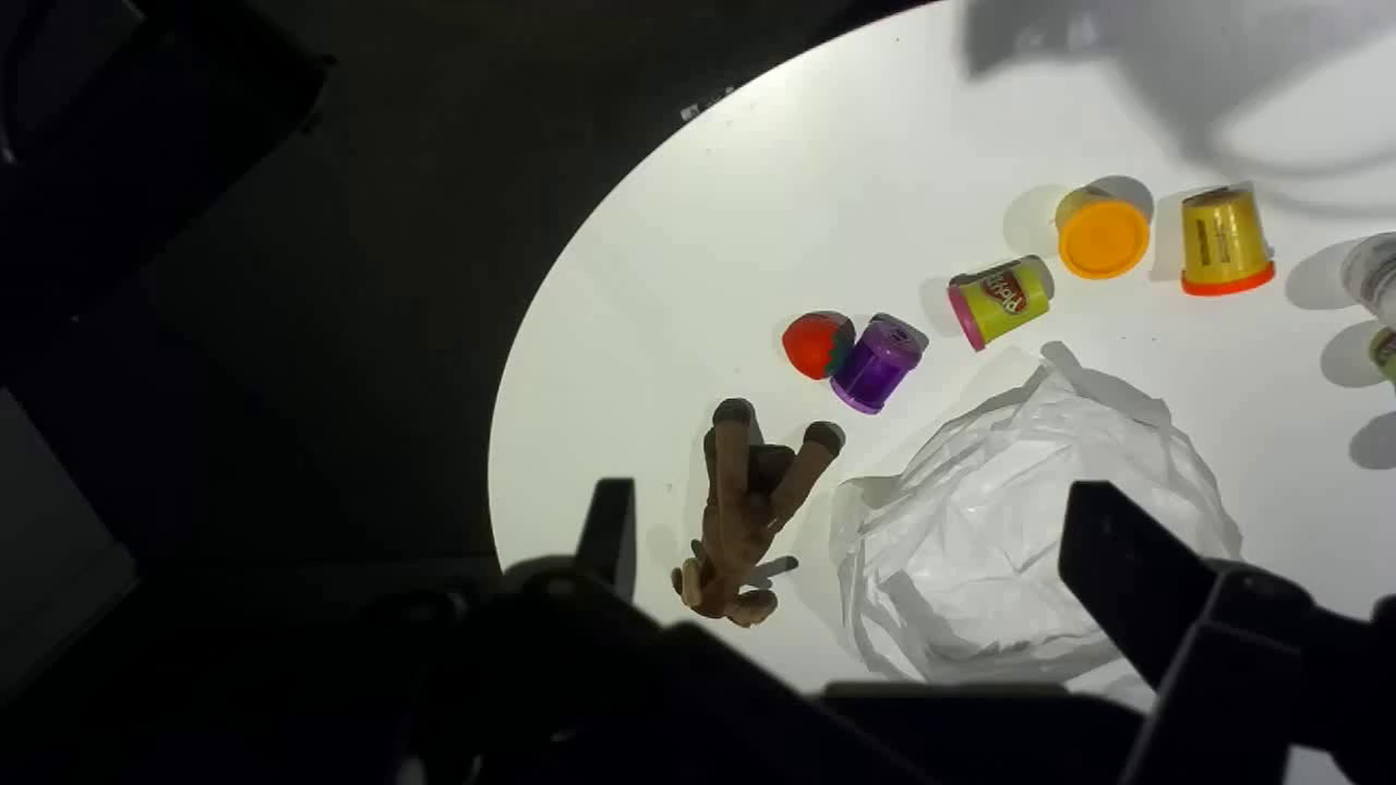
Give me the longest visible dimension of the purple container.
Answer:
approx. 6.9 cm
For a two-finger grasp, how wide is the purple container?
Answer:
approx. 4.2 cm
